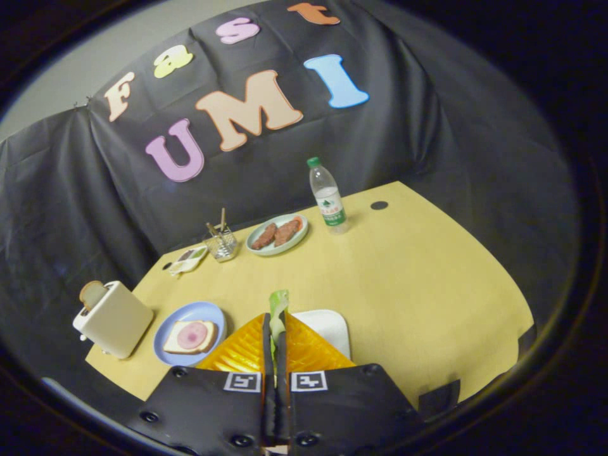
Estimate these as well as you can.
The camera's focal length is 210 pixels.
The spot at <346, 318> from the spot at <445, 226>, distance?
[A] 108 centimeters
[B] 63 centimeters
[C] 36 centimeters
[D] 187 centimeters
Answer: C
the spot at <401, 228> further from lens than the spot at <180, 118>
[A] Yes
[B] No
Answer: B
How far apart, point to point, are the spot at <163, 303> and the spot at <192, 96>?
[A] 98 centimeters
[B] 70 centimeters
[C] 139 centimeters
Answer: A
